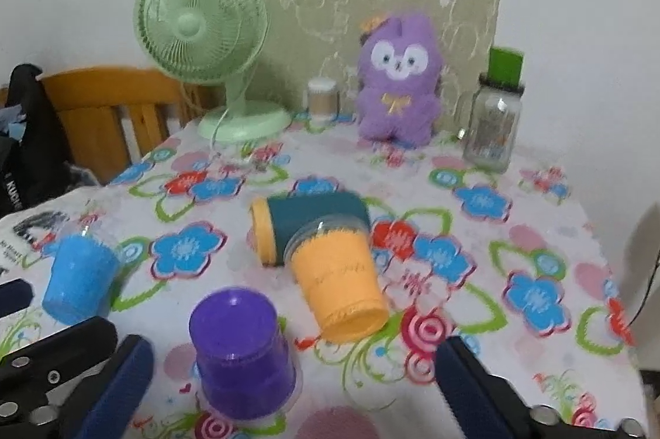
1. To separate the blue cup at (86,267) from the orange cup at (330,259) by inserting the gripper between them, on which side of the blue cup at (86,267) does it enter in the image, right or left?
right
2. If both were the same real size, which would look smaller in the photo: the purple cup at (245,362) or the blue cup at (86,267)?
the blue cup
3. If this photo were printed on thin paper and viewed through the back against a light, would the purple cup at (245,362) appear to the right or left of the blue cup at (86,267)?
left
